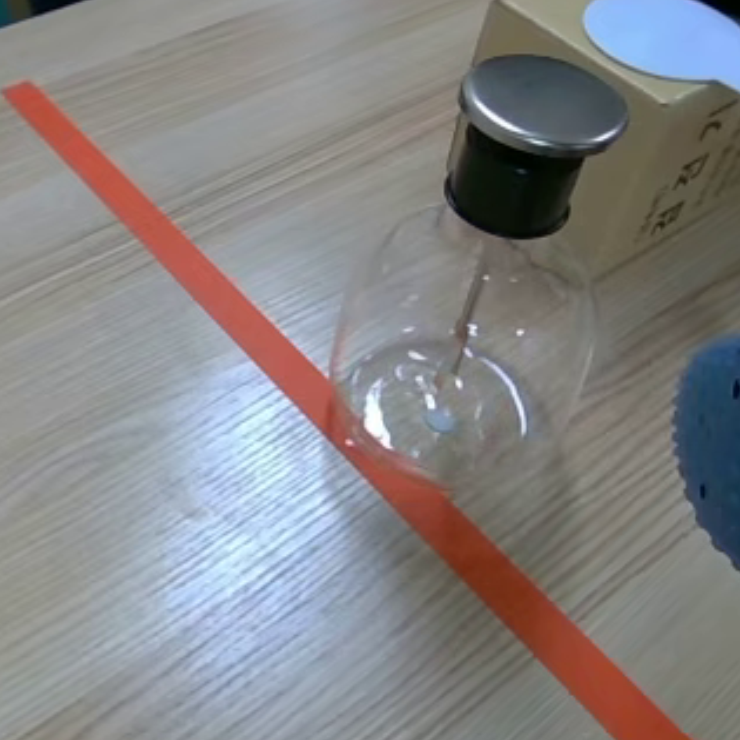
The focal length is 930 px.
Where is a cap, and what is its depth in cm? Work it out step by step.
Position in the image: (539, 113)
Opposite edges: (469, 222), (570, 63)
Apparent size = √((570 − 469)² + (222 − 63)²) = 188 px
Actual size ≈ 5.6 cm
Distance from the camera = focal length × actual size ÷ apparent size = 930 × 5.6 ÷ 188 = 27.7 cm
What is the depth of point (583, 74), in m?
0.281
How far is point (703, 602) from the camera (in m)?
0.331
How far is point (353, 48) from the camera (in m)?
0.561
